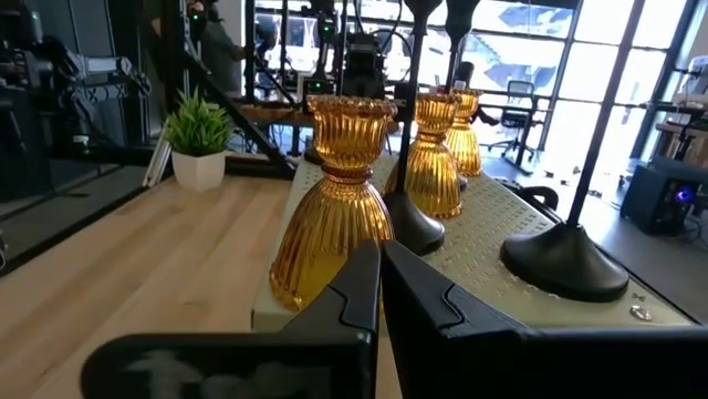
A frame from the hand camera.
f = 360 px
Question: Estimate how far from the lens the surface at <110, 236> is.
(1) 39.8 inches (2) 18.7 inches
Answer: (2)

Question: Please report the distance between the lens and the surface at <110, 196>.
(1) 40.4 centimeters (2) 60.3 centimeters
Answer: (2)

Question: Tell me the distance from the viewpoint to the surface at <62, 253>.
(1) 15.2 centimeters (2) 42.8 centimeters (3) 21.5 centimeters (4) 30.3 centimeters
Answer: (2)

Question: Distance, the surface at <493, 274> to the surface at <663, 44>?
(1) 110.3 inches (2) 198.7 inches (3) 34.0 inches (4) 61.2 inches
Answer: (2)

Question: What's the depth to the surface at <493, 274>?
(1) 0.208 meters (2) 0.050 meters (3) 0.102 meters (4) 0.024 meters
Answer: (1)

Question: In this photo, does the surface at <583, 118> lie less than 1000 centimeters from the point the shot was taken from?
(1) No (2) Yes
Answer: (2)

